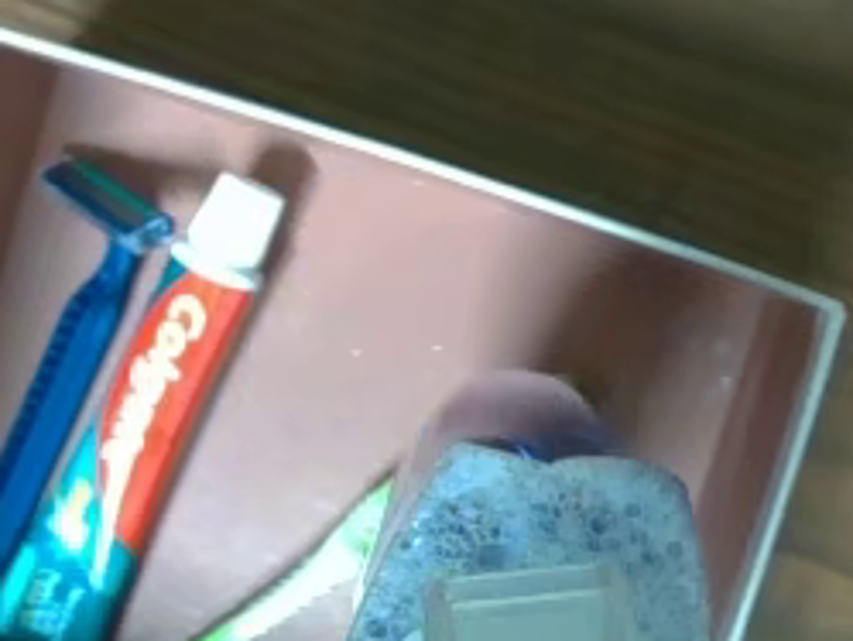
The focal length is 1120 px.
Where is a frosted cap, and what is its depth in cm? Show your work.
Position in the image: (234, 221)
Edges: (214, 270), (252, 182)
Span in the image = √((252 − 214)² + (270 − 182)²) = 96 px
Actual span ≈ 2.2 cm
Depth = focal length × actual span ÷ span in the image = 1120 × 2.2 ÷ 96 = 25.7 cm
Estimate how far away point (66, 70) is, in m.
0.277
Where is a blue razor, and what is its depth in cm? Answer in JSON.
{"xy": [138, 224], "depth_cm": 25.4}
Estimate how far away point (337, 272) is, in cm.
27.6
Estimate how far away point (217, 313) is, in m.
0.260
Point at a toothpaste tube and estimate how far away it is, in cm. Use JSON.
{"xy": [53, 608], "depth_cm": 27.6}
